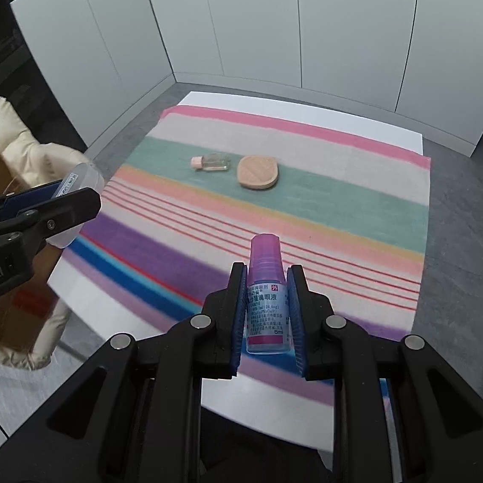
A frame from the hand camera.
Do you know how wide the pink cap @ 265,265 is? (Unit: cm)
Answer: 1.4
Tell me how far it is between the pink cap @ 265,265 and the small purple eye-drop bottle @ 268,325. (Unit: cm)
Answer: 2.7
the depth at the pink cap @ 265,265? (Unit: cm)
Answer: 11.2
